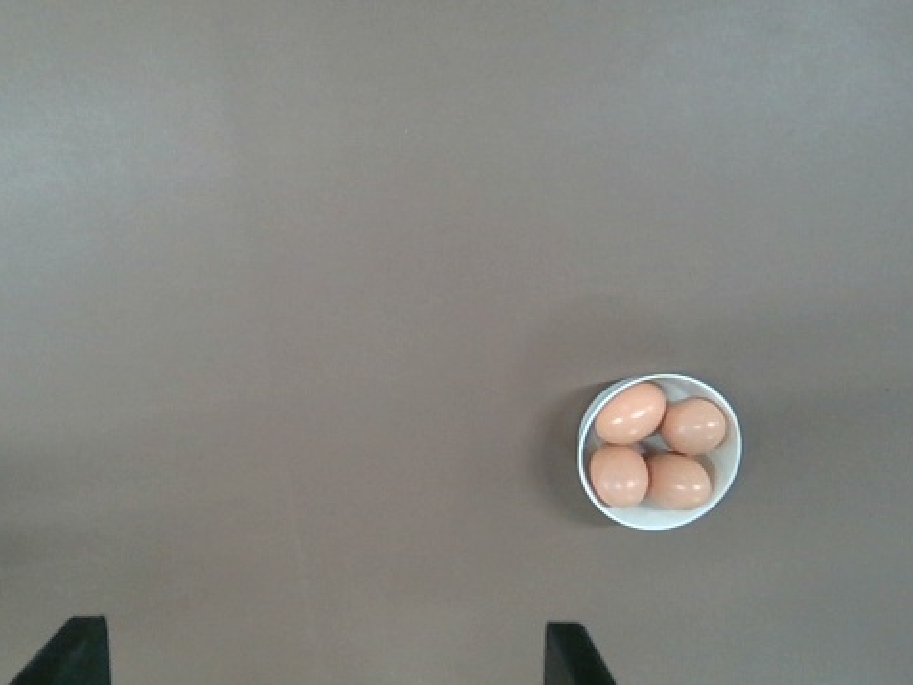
Query: If the camera had to dodge the egg seen at (x=632, y=413), which way should it dodge, right or left?
Result: Left.
Query: If both sat the same distance from one lamp, which of the white bowl seen at (x=720, y=461) or the egg seen at (x=632, y=413) would cast the larger shadow?
Result: The white bowl.
Query: Is the statement that the white bowl seen at (x=720, y=461) outsizes the egg seen at (x=632, y=413) in real life untrue?
Result: No.
Query: To centre the egg seen at (x=632, y=413), which direction would be counterproductive to pan, left or right?
Result: Left.
Query: After mirroring the image left-to-right, is the white bowl seen at (x=720, y=461) on the right or left side?
Result: Left.
